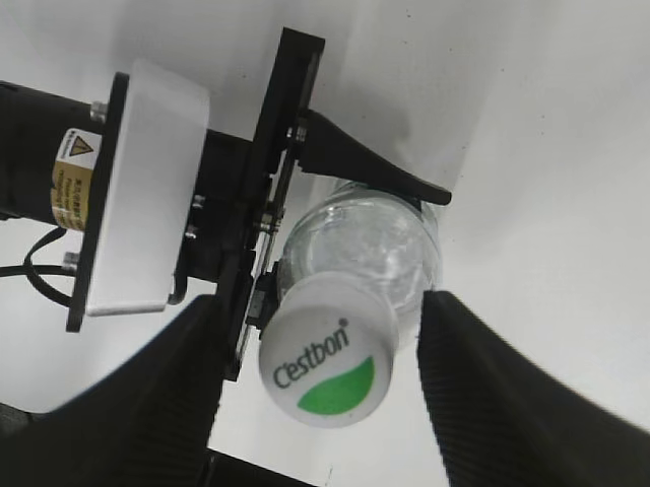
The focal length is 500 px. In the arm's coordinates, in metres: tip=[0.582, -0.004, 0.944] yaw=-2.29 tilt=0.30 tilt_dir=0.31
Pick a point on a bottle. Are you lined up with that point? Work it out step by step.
Bottle: at (360, 263)
Where the gripper would land: (322, 329)
Error right in the picture ~ 0.002 m
Error up in the picture ~ 0.003 m
Picture right, in the arm's axes = (cos(yaw), sin(yaw)) = (cos(-2.29), sin(-2.29)) = (-0.659, -0.752)
Picture up, in the arm's axes = (-sin(yaw), cos(yaw)) = (0.752, -0.659)
Move = error right * picture right + error up * picture up = 0.002 * (-0.659, -0.752) + 0.003 * (0.752, -0.659) = (0.001, -0.003) m
Target = tip + move = (0.582, -0.004) + (0.001, -0.003) = (0.583, -0.007) m
Distance to move = sqrt(0.001**2 + (-0.003)**2) = 0.003 m
Lined up (within 0.02 m)? 0.003 < 0.02, so yes
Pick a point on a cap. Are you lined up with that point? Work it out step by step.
Cap: at (328, 347)
Where the gripper would land: (322, 329)
Error right in the picture ~ 0.003 m
Error up in the picture ~ 0.000 m
Picture right, in the arm's axes = (cos(yaw), sin(yaw)) = (cos(-2.29), sin(-2.29)) = (-0.659, -0.752)
Picture up, in the arm's axes = (-sin(yaw), cos(yaw)) = (0.752, -0.659)
Move = error right * picture right + error up * picture up = 0.003 * (-0.659, -0.752) + 0.000 * (0.752, -0.659) = (-0.002, -0.002) m
Target = tip + move = (0.582, -0.004) + (-0.002, -0.002) = (0.580, -0.006) m
Distance to move = sqrt((-0.002)**2 + (-0.002)**2) = 0.003 m
Lined up (within 0.02 m)? 0.003 < 0.02, so yes
